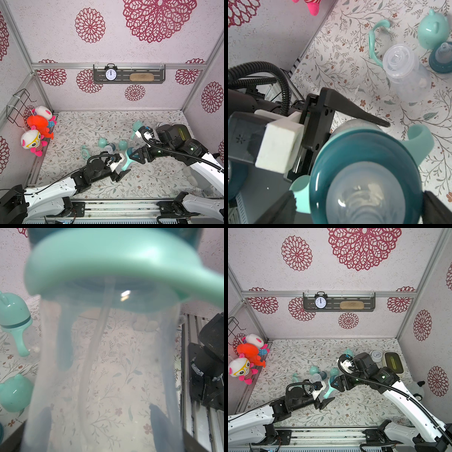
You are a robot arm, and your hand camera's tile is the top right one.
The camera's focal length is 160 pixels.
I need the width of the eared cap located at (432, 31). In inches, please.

~2.7 inches

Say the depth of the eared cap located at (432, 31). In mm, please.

~340 millimeters

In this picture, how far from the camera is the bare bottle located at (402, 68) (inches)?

~10.0 inches

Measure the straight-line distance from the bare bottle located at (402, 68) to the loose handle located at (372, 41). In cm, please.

~17.9 centimeters

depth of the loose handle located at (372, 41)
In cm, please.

~39.9 centimeters

